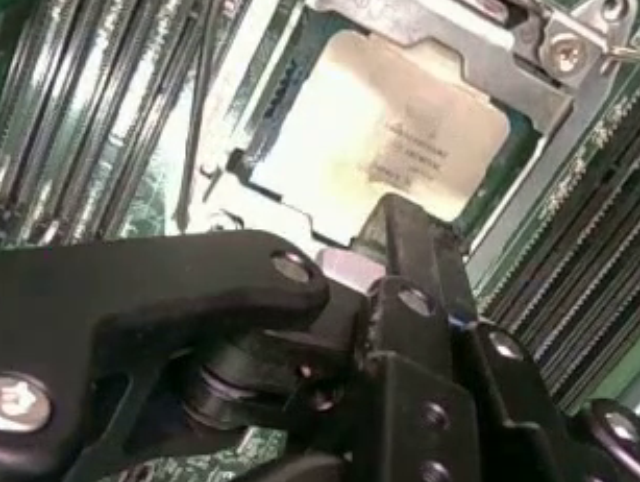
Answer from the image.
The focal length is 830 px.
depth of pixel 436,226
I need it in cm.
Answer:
16.3 cm
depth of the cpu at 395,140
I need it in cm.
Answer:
17.9 cm
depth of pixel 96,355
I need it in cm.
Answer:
8.3 cm
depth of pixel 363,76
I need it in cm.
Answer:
17.3 cm
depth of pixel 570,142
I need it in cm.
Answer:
18.4 cm
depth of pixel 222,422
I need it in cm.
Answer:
10.8 cm
